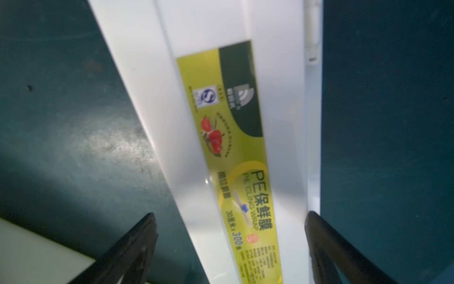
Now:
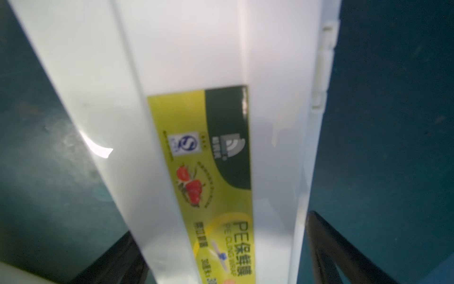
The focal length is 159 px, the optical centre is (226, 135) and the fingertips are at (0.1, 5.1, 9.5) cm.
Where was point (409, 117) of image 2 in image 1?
[428, 82]
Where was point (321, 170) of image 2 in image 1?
[341, 138]
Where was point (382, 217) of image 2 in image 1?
[403, 190]
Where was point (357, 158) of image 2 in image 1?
[377, 125]
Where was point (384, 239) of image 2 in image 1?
[405, 216]
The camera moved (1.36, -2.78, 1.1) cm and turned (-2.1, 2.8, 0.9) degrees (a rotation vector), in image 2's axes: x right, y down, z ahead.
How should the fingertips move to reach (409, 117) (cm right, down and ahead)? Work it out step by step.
In image 1: (428, 82)
Lens distortion: small
Without the rotation = (428, 82) rotated by (2.1, -2.8, -0.9) degrees = (410, 76)
Shift in y = 76 − 117 = -41 px
Pixels from centre = 76 − 135 = -59 px
Depth = (focal length × move down − pixels from centre × move ahead) ÷ shift = (159 × (-2.78) − (-59) × 1.1) ÷ (-41) = (-442.02 − (-64.9)) ÷ (-41) = -377.12 ÷ (-41) = 9.2 cm
Right of the camera = (x − centre x) × depth ÷ focal length = (409 − 226) × 9.2 ÷ 159 = 10.6 cm
Down from the camera = (y − centre y) × depth ÷ focal length = (117 − 135) × 9.2 ÷ 159 = -1.0 cm
Offset = (right, down, depth) − fingertips = (10.6, -1.0, 9.2) − (0.1, 5.1, 9.5) = (10.5, -6.1, -0.3) cm
Between the fingers? no
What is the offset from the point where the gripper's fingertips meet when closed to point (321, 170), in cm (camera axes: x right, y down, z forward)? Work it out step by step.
In image 1: (341, 138)
Lens distortion: small
Without the rotation = (341, 138) rotated by (2.1, -2.8, -0.9) degrees = (330, 130)
Shift in y = 130 − 170 = -40 px
Pixels from centre = 130 − 135 = -5 px
Depth = (focal length × move down − pixels from centre × move ahead) ÷ shift = (159 × (-2.78) − (-5) × 1.1) ÷ (-40) = (-442.02 − (-5.5)) ÷ (-40) = -436.52 ÷ (-40) = 10.9 cm
Right of the camera ≈ 6.5 cm
Down from the camera ≈ 2.2 cm
Offset = (right, down, depth) − fingertips = (6.5, 2.2, 10.9) − (0.1, 5.1, 9.5) = (6.4, -2.9, 1.4) cm
Between the fingers? no
